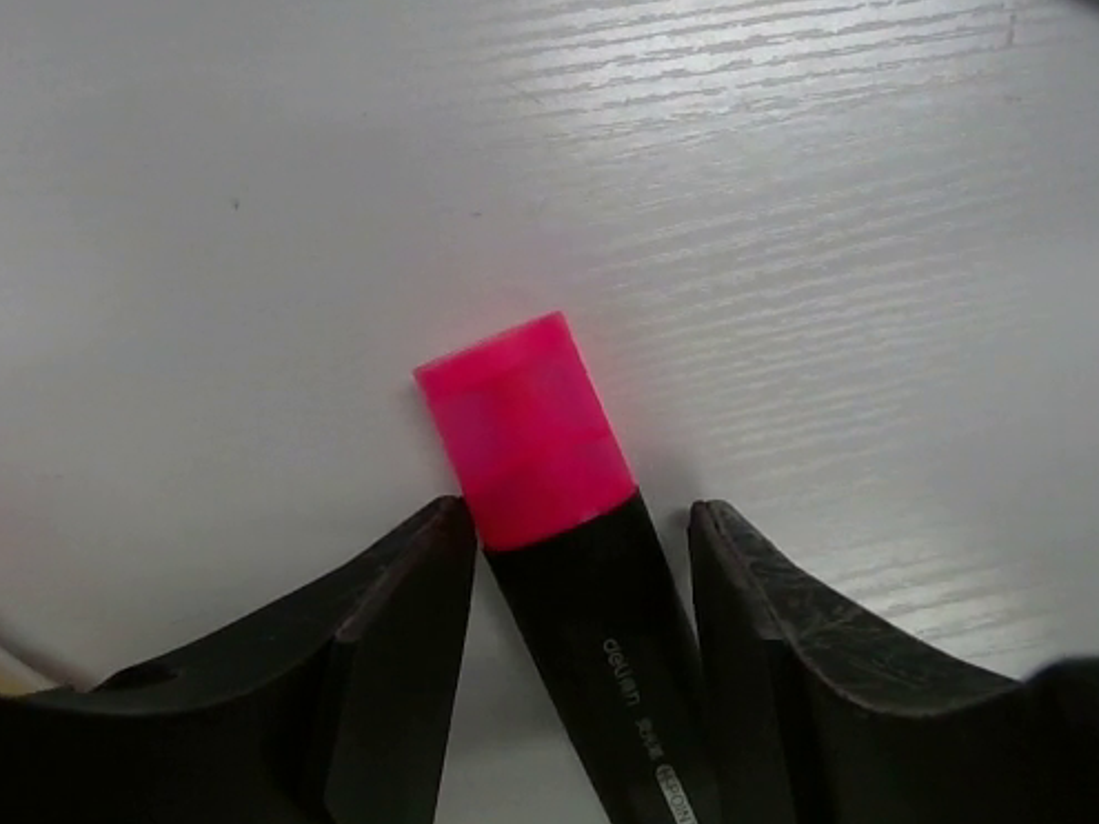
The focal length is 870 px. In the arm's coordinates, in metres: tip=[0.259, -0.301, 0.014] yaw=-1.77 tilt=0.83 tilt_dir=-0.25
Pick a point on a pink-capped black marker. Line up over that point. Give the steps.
Pink-capped black marker: pixel (531, 447)
Going straight down, the gripper lands at: (575, 515)
Error right in the image ≈ -0.008 m
Error up in the image ≈ 0.013 m
Image right, in the arm's axes = (cos(yaw), sin(yaw)) = (cos(-1.77), sin(-1.77)) = (-0.198, -0.980)
Image up, in the arm's axes = (-sin(yaw), cos(yaw)) = (0.980, -0.198)
Move = error right × image right + error up × image up = -0.008 × (-0.198, -0.980) + 0.013 × (0.980, -0.198) = (0.014, 0.005) m
New position = tip + move = (0.259, -0.301) + (0.014, 0.005) = (0.273, -0.296) m
Distance to move = √(0.014² + 0.005²) = 0.015 m
Already lined up (within 0.02 m)? 0.015 < 0.02, so yes
